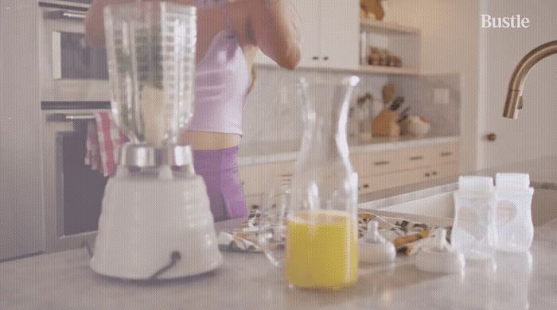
Confirm or deny: the glass carafe is wider than 0.04 m. Answer in JSON. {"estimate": true}
Edge to edge, how wide is the baby bottle @ (475, 218), in m? Answer in JSON. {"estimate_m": 0.06}
Give an estimate of the overall length of the white bottle cap @ (512, 182). In m, please. Answer in JSON. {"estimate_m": 0.05}
